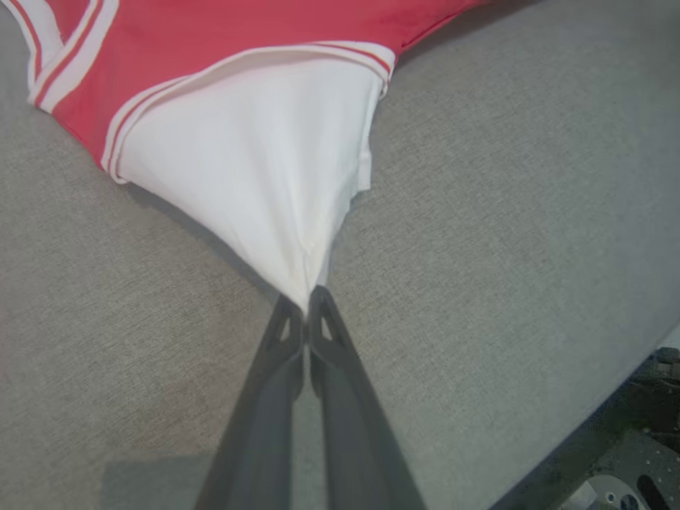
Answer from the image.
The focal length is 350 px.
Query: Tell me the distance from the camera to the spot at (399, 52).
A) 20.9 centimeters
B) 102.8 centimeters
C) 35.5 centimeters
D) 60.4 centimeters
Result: A)
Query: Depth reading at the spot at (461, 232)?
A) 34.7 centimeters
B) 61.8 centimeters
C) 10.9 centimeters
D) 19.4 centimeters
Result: D)
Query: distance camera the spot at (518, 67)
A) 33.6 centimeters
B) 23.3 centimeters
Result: B)
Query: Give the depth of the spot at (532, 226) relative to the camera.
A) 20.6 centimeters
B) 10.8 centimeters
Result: A)
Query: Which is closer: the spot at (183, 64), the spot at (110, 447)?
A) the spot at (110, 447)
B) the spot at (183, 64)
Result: A)
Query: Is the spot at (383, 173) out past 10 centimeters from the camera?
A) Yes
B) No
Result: A)
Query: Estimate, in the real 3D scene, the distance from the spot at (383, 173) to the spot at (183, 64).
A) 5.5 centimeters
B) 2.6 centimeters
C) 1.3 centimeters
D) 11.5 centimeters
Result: D)
